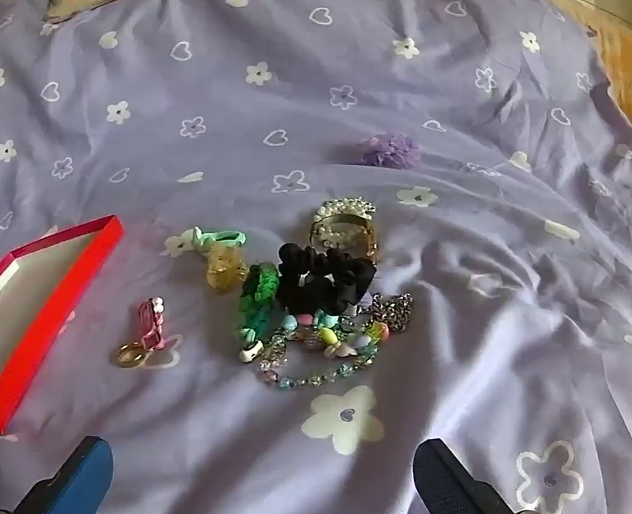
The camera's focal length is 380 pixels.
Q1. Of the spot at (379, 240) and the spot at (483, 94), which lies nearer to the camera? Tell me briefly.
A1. It's the spot at (379, 240).

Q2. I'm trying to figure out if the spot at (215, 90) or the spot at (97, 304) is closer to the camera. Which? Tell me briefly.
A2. Pretty sure it's the spot at (97, 304).

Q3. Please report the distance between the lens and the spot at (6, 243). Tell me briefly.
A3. Depth: 471 millimeters.

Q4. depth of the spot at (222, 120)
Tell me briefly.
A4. I'd say 587 millimeters.

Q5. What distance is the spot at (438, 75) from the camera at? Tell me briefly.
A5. 555 millimeters, roughly.

